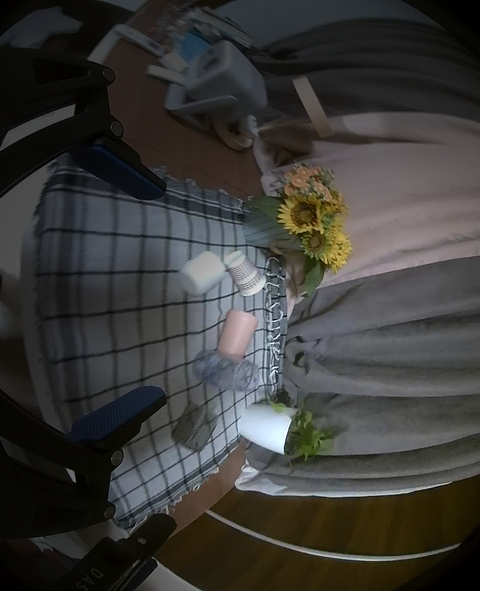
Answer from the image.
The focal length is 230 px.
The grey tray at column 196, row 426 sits 38.5 cm from the camera.
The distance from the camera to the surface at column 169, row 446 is 37.5 cm.
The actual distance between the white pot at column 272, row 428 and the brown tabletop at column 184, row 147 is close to 71.1 cm.
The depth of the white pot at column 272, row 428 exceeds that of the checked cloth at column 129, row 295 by 18.0 cm.
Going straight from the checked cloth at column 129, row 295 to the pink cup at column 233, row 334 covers 24.1 cm.
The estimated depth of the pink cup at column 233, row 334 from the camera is 48.5 cm.
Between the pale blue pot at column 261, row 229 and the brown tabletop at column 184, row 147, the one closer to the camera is the brown tabletop.
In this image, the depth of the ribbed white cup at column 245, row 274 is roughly 51.7 cm.
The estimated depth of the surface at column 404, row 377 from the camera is 43.4 cm.
